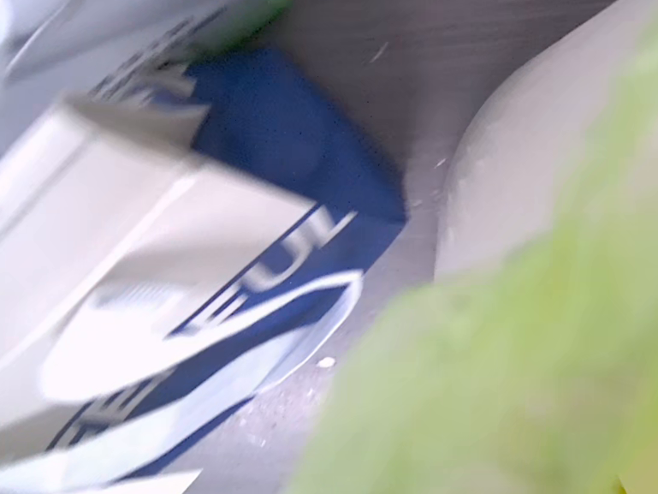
Compare the spot at (143, 245) with the spot at (299, 275): which one is closer to the camera?
Answer:
the spot at (143, 245)
Q: distance between the spot at (143, 245) and the spot at (102, 335)?
Answer:
about 1.1in
Straight-line distance, the spot at (167, 36) to the spot at (12, 307)?
Answer:
about 6.3in
